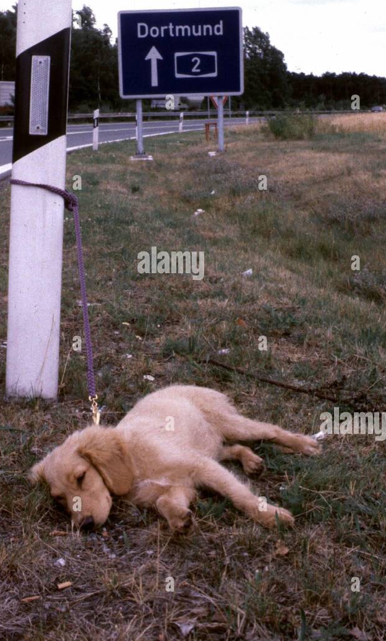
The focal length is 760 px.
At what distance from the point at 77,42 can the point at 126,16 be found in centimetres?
3642

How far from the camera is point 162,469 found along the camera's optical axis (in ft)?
9.62

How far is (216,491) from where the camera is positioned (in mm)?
2915

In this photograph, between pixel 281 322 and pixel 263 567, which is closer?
pixel 263 567

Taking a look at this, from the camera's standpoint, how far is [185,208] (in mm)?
11338

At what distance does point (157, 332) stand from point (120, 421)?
155 centimetres

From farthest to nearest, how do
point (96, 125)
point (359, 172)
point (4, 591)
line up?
point (96, 125)
point (359, 172)
point (4, 591)

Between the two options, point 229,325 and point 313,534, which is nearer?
point 313,534

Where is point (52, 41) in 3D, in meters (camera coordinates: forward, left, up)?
(3.43, 0.64, 1.28)

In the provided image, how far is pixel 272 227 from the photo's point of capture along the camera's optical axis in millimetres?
9918

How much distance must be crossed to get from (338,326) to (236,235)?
4366 millimetres

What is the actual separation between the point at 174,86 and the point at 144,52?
71 centimetres

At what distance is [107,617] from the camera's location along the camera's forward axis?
2244mm

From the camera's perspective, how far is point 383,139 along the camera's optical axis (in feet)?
68.2

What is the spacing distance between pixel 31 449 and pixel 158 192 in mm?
10052

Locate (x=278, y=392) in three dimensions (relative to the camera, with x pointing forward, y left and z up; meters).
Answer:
(3.95, -0.44, -0.37)

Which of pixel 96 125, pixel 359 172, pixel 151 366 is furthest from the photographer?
pixel 96 125

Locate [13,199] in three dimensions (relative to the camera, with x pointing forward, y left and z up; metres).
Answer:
(3.54, 0.85, 0.57)

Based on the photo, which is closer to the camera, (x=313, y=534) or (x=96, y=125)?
(x=313, y=534)

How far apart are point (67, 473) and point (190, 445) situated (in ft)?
2.06

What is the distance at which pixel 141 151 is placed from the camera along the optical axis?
718 inches

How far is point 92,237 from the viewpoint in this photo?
24.7 ft

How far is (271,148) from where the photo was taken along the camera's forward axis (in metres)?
19.7
